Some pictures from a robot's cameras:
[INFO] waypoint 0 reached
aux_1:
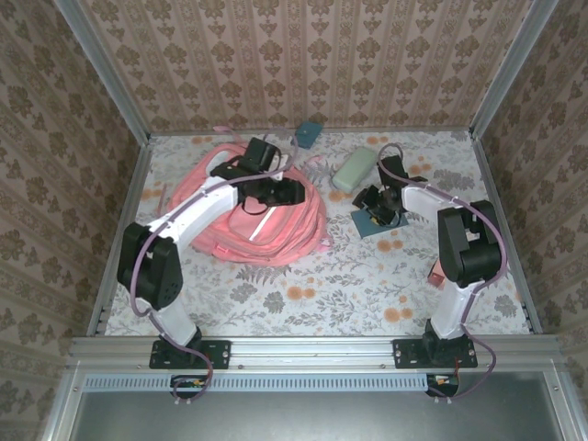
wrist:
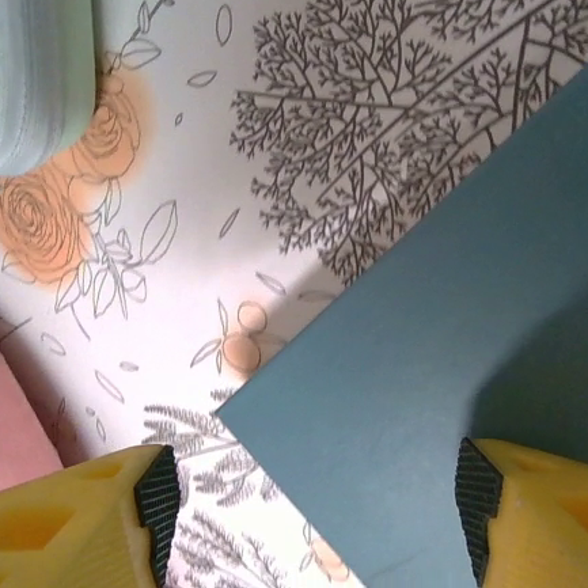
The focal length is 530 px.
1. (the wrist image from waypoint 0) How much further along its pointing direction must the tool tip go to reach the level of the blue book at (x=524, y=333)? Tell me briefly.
0.6 centimetres or so.
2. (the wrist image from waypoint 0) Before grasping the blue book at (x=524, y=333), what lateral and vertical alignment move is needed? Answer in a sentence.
Translate 3.5 centimetres to the right and 2.4 centimetres up.
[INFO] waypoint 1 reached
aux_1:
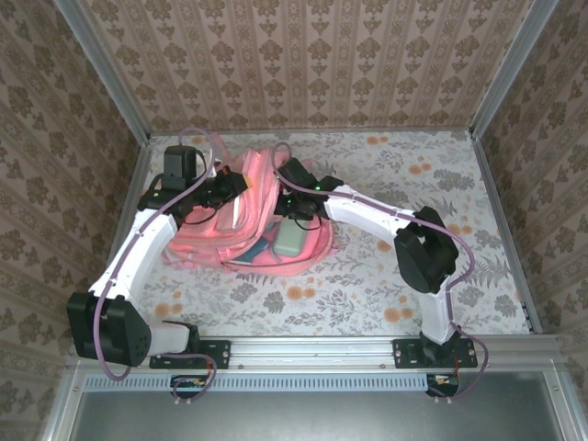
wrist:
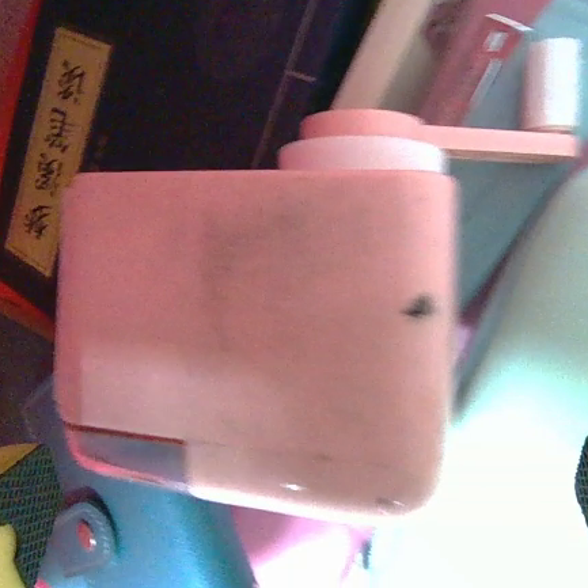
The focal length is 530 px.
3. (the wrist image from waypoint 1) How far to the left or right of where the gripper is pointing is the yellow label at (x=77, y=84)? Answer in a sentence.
I'd say 8.7 centimetres to the left.
